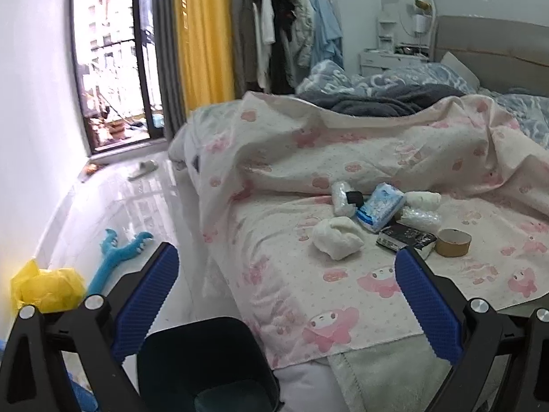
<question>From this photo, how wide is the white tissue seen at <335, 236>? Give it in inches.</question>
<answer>Around 2 in</answer>
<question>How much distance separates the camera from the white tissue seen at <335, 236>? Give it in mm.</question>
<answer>Around 321 mm</answer>
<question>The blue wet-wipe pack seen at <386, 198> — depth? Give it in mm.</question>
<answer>Around 388 mm</answer>
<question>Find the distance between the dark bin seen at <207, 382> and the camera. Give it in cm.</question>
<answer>Around 49 cm</answer>
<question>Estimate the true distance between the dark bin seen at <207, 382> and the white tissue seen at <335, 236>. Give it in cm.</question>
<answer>Around 53 cm</answer>
